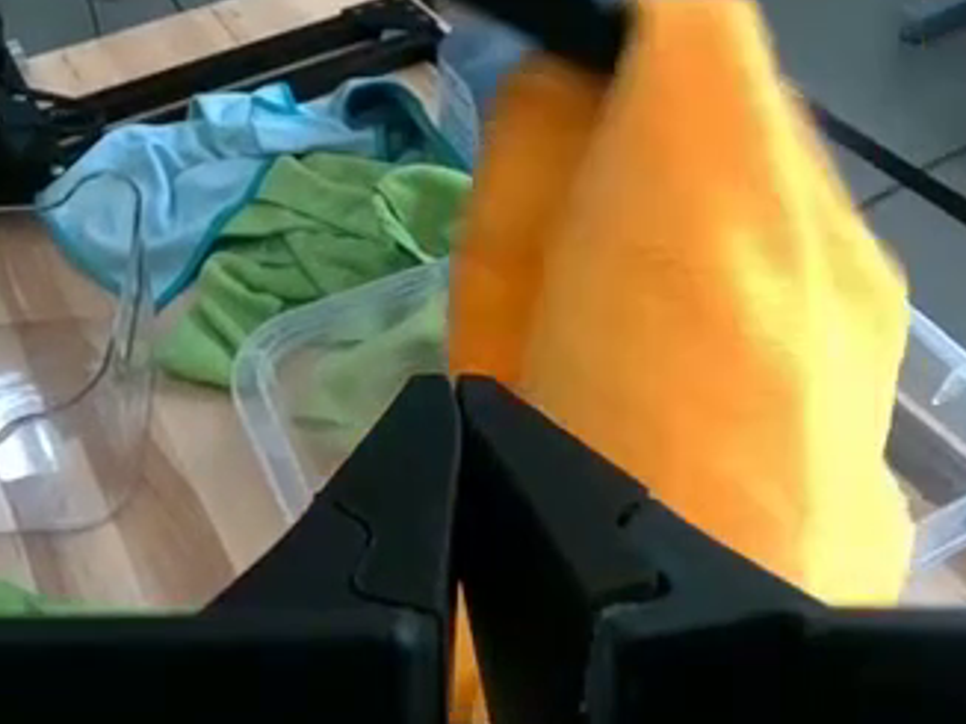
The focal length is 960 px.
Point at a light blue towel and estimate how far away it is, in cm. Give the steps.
Position in the image: (193, 161)
Edges: (67, 250), (410, 91)
Span in pixels = √((410 − 67)² + (250 − 91)²) = 378 px
True span ≈ 24.7 cm
Depth = focal length × true span ÷ span in pixels = 960 × 24.7 ÷ 378 = 62.7 cm
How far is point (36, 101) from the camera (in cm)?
73.6
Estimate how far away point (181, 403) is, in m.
0.540
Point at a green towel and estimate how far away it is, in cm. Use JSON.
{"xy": [344, 220], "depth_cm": 60.0}
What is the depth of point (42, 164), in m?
0.661
